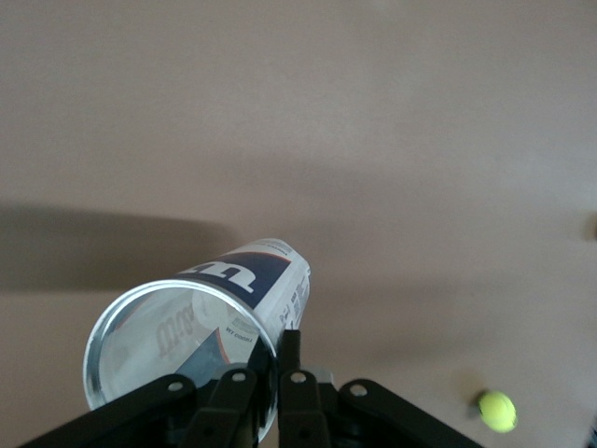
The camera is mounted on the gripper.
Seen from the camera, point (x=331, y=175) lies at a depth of 42.9 cm.
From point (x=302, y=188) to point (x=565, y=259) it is 63.6 cm.
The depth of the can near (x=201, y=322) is 20.6 cm.
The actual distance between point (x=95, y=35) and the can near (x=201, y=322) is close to 25.2 cm.
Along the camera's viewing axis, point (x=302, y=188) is 41.6 cm out.
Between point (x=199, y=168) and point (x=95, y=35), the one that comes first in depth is point (x=95, y=35).
